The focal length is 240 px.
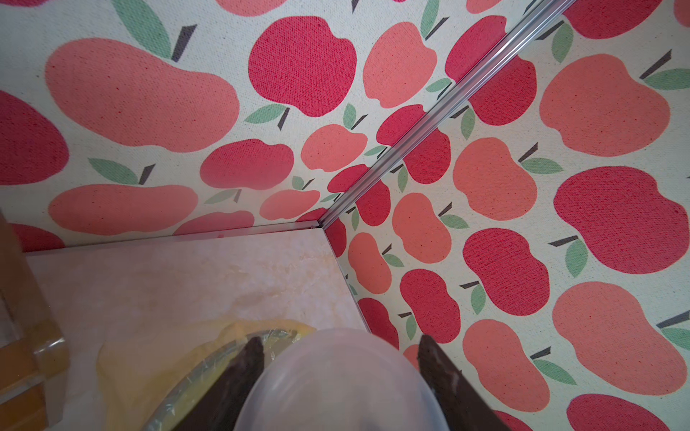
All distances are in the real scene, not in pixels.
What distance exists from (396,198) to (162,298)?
0.583 metres

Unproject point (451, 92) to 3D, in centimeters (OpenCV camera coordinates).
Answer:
(27.0, -26.9, 58.3)

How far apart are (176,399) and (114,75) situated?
0.978 ft

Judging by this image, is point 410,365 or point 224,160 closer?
point 410,365

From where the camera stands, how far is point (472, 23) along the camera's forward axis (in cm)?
45.1

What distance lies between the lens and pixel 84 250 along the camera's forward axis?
0.394 metres

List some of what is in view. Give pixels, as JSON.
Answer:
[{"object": "frosted lid", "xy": [335, 384]}]

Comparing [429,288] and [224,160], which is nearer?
[224,160]

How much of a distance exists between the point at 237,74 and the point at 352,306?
611mm

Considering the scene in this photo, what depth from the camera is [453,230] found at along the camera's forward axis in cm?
61.0

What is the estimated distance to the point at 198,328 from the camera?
17.06 inches

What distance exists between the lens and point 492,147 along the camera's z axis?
0.553 meters

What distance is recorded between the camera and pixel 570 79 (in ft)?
1.540

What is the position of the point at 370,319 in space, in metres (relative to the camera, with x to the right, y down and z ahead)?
(0.095, 0.327, 0.775)

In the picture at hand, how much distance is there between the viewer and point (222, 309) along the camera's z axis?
0.477 m

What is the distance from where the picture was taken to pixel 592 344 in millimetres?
457

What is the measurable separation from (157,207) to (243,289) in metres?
0.224
